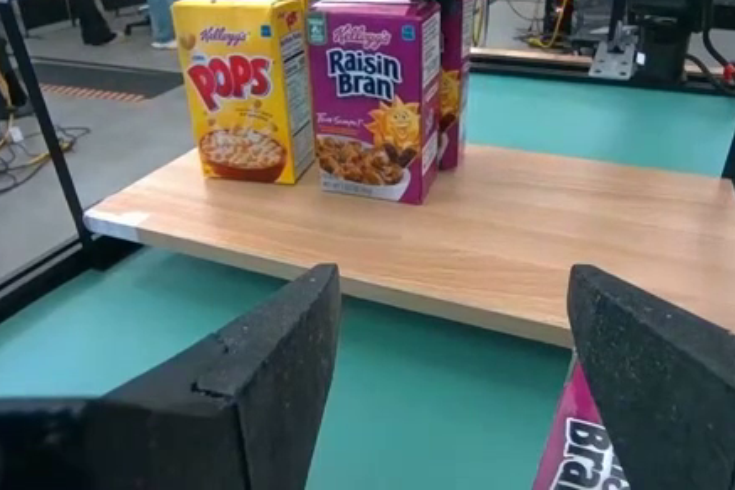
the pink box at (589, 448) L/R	right
